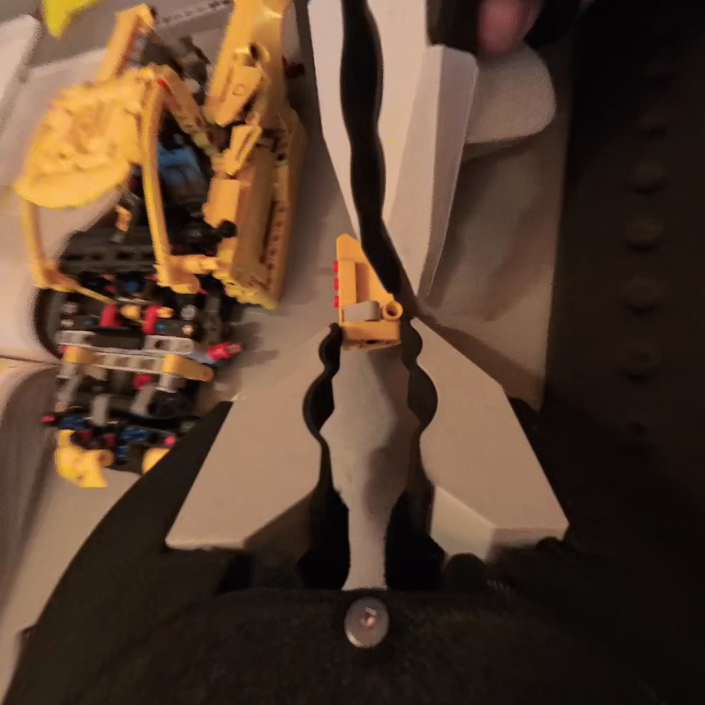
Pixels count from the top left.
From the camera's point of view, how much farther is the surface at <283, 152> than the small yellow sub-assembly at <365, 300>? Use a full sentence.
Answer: The extra depth of the surface at <283, 152> over the small yellow sub-assembly at <365, 300> is 0.038 meters.
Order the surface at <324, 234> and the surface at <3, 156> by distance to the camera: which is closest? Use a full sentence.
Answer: Of the surface at <324, 234> and the surface at <3, 156>, nearest the camera position is the surface at <324, 234>.
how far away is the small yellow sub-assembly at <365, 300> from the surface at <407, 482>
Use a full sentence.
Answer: The estimated distance from the small yellow sub-assembly at <365, 300> to the surface at <407, 482> is 0.074 meters.
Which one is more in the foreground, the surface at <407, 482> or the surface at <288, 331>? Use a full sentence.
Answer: Depth-wise, of the surface at <407, 482> and the surface at <288, 331>, the nearer is the surface at <407, 482>.
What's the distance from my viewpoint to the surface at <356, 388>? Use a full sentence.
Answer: The estimated depth of the surface at <356, 388> from the camera is 0.161 meters.
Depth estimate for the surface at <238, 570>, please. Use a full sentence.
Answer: In this image, the depth of the surface at <238, 570> is roughly 0.062 meters.
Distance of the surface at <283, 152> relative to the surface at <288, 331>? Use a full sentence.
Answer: The estimated distance from the surface at <283, 152> to the surface at <288, 331> is 0.091 meters.
